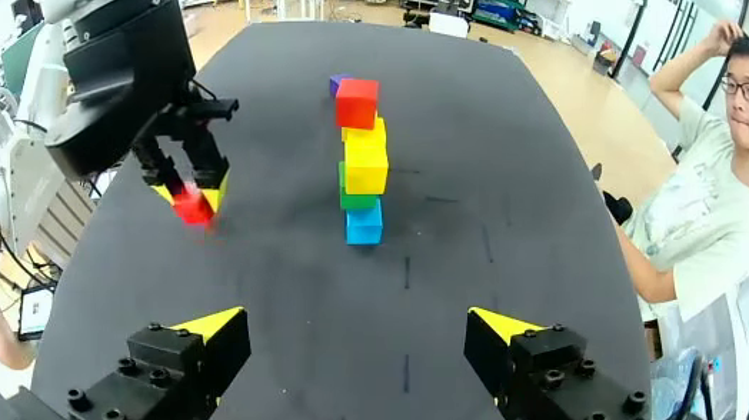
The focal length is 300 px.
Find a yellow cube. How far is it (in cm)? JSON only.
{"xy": [366, 159], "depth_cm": 21.6}
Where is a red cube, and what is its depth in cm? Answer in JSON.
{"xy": [356, 96], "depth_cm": 21.5}
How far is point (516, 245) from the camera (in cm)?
28.2
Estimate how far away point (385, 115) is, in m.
0.397
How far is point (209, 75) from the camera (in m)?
0.455
